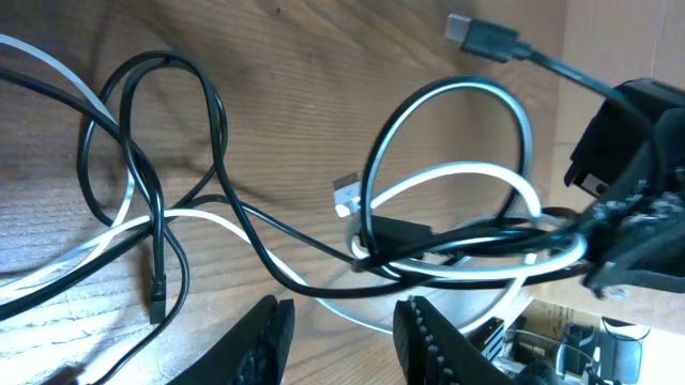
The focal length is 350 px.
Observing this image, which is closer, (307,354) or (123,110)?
(123,110)

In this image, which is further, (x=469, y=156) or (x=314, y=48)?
(x=469, y=156)

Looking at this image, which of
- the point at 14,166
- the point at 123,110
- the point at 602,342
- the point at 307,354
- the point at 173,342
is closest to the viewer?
the point at 14,166

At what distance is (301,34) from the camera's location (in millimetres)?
243

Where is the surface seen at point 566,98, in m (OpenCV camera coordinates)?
(0.535, -0.228, 0.832)

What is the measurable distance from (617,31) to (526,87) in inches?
12.58

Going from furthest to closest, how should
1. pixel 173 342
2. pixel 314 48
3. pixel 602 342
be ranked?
pixel 602 342 → pixel 314 48 → pixel 173 342

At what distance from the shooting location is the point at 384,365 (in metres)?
0.372

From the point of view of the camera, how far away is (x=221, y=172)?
0.189 metres

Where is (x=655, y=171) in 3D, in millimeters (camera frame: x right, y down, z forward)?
(107, -7, 118)

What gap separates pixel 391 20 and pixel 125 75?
23.6 cm

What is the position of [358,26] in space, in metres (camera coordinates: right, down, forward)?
(0.011, -0.138, 0.286)

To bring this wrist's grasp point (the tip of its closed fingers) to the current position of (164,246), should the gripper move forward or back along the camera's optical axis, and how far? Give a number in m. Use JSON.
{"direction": "forward", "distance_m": 0.093}

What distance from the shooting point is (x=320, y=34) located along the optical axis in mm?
257

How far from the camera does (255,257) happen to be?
9.20 inches

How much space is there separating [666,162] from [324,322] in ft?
0.810

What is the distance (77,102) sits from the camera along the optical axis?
152 mm

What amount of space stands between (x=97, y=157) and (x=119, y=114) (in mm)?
23

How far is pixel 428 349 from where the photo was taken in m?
0.071

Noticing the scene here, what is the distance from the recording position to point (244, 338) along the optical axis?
0.069 m

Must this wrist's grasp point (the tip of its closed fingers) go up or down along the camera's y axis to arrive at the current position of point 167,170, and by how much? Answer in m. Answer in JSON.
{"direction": "up", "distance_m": 0.046}

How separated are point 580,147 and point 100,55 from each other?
0.240 metres

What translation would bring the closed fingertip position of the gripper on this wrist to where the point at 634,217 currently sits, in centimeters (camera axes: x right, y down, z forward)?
(9.3, -2.6, 1.5)

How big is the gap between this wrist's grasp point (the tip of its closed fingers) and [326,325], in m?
0.216

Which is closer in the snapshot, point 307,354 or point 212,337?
point 212,337

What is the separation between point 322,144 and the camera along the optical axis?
0.271m

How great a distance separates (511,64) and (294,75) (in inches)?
18.44
